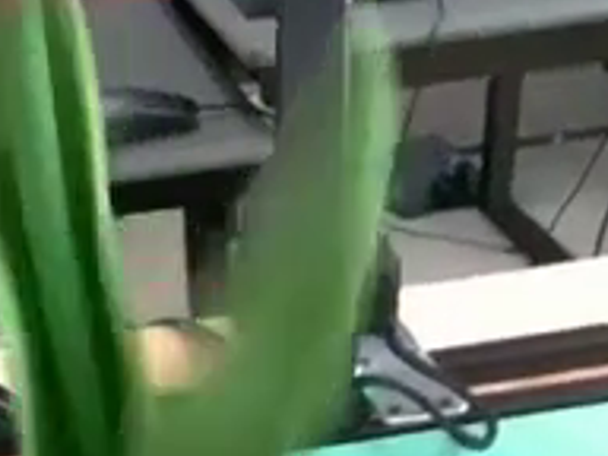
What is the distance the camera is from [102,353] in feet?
0.304

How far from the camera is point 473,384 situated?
672mm

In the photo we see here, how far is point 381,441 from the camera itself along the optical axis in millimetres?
621

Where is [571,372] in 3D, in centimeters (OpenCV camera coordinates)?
(15.9, 9.1, 68.8)

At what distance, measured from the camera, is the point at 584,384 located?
0.669m

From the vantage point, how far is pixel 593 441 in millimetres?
628

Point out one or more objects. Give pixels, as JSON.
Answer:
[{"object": "pink tulip", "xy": [90, 251]}]

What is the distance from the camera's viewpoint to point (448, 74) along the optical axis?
3.054 feet

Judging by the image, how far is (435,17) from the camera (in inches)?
36.39

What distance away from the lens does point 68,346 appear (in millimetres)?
92
